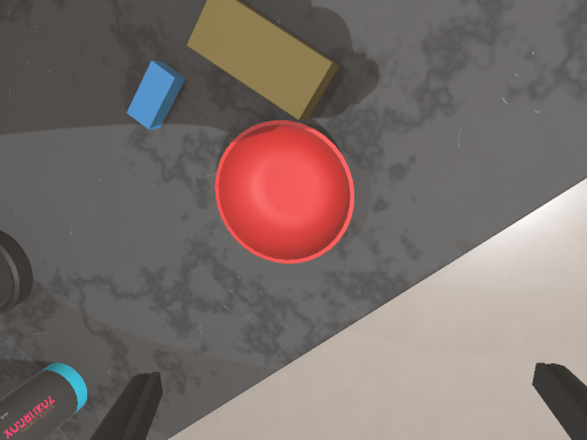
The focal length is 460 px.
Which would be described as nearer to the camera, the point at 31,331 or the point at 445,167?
the point at 445,167

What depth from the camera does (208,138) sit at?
1.269 feet

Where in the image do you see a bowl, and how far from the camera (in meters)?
(284,191), 0.375 meters

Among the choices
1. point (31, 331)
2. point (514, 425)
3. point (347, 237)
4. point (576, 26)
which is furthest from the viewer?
point (514, 425)

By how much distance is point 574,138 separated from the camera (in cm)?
31.1

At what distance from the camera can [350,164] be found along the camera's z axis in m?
0.359

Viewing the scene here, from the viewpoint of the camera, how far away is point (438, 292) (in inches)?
41.22

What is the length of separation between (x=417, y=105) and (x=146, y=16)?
9.10 inches

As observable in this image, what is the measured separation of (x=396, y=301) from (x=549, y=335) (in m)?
0.334

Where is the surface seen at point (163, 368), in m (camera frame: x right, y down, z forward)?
(-0.132, 0.151, 0.465)

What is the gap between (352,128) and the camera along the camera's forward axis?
35.1 cm

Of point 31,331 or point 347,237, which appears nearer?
point 347,237

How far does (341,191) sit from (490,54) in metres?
0.140

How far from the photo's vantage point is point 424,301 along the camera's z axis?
106.2 centimetres

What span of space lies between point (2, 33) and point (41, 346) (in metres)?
0.323

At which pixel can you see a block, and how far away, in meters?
(263, 55), 0.327 meters

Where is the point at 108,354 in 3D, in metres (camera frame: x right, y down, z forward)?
(-0.195, 0.142, 0.481)

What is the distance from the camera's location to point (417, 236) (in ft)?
1.175

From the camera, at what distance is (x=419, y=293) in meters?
1.061
